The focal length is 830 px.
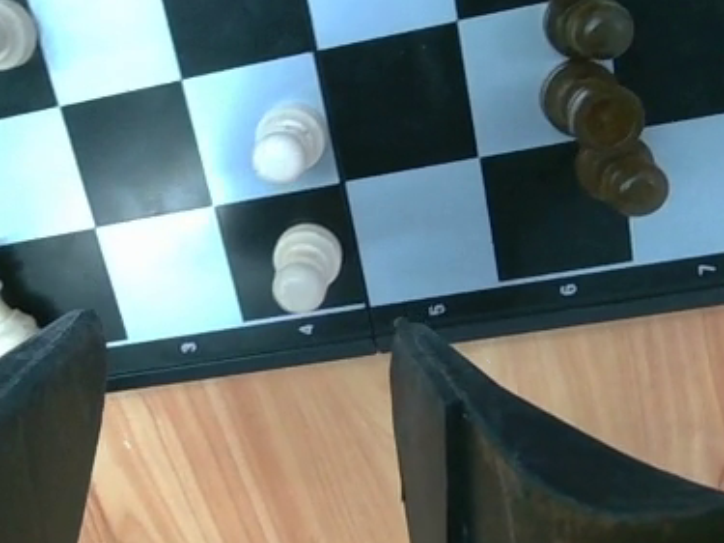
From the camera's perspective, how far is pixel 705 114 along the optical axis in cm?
19.0

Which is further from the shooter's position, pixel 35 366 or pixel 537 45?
pixel 537 45

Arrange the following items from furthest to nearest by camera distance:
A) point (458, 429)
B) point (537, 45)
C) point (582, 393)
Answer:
point (582, 393)
point (537, 45)
point (458, 429)

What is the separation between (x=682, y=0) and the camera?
0.182 m

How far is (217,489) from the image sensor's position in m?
0.251

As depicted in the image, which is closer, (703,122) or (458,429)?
(458,429)

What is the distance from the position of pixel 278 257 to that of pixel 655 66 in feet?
0.310

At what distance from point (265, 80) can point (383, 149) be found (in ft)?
0.105

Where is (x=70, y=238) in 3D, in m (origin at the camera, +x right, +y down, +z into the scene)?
(-0.075, -0.008, 0.206)

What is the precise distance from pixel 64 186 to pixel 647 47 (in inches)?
5.52

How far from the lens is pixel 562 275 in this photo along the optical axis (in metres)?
0.205

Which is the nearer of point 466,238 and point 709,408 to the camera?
point 466,238

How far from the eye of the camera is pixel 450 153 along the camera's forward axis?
195 mm

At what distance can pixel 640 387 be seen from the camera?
233 mm

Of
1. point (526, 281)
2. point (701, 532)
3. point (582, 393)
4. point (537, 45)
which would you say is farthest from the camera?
point (582, 393)

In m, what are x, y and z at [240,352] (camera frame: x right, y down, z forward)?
(-0.032, 0.021, 0.216)

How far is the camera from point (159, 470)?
0.818 feet

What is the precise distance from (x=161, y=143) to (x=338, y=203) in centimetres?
4.5

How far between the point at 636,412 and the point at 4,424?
0.185 meters

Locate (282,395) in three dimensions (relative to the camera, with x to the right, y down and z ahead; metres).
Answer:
(-0.023, 0.035, 0.238)

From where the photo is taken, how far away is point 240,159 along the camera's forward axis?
197mm

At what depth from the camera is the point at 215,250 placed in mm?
206

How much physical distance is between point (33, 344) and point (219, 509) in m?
0.145
